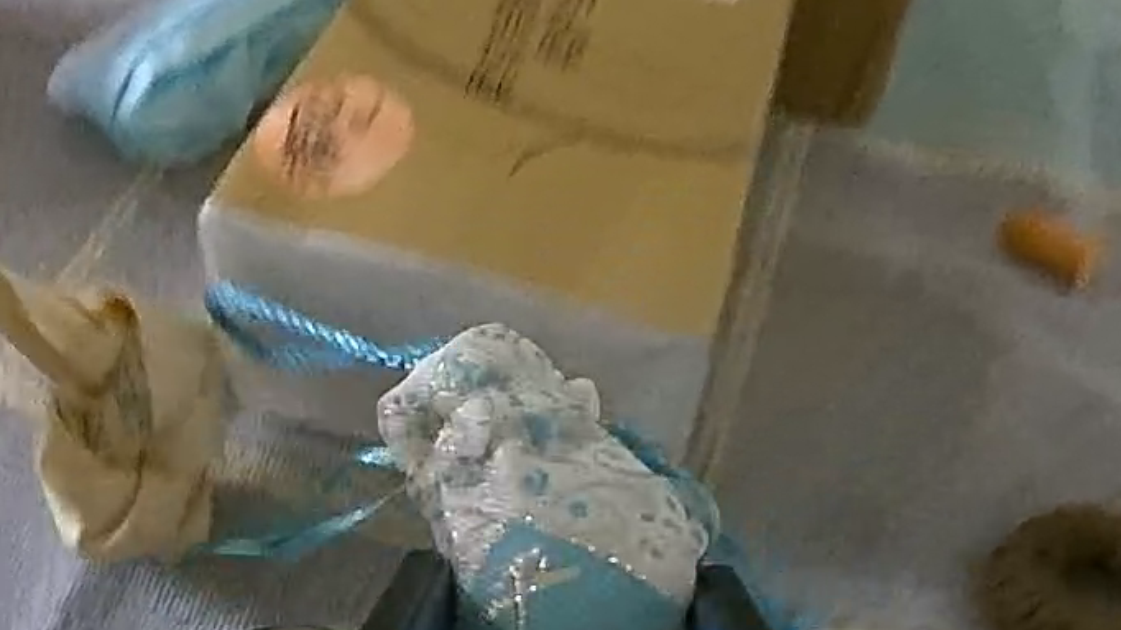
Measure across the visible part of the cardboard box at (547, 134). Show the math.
Physical span ≈ 9.2 cm
Endpoints: (314, 48), (741, 206)
Span in the image = √((741 - 314)² + (206 - 48)²) = 455 px
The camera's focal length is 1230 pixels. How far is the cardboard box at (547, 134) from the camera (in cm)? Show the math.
Depth = focal length · physical span / span in the image = 1230 · 9.2 / 455 = 24.9 cm
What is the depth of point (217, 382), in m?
0.22
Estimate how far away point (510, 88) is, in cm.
23.8
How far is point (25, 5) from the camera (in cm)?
34.3
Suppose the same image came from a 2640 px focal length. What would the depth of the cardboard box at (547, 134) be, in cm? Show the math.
Depth = focal length · physical span / span in the image = 2640 · 9.2 / 455 = 53.4 cm
